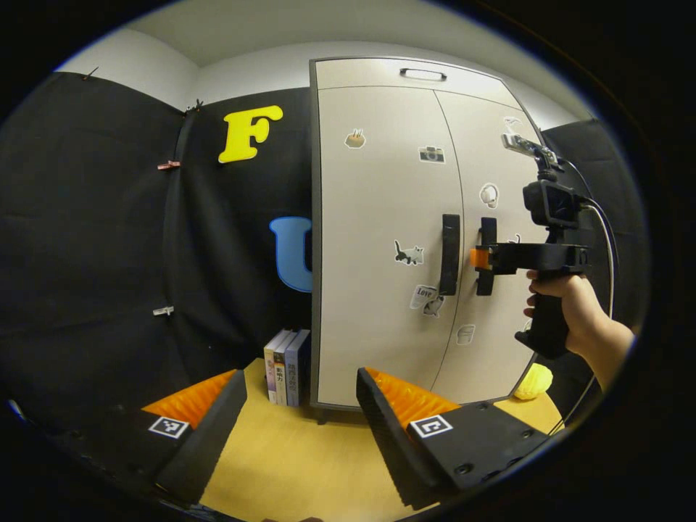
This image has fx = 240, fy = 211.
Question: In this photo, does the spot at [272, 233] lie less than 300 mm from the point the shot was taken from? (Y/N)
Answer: N

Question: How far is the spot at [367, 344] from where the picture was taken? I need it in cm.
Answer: I'd estimate 43 cm.

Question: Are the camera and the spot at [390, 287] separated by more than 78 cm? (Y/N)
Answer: N

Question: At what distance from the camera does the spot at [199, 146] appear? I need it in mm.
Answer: About 759 mm from the camera.

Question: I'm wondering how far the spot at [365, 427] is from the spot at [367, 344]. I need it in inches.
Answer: About 15 in.

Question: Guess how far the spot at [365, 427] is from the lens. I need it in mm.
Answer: Looks like 517 mm.

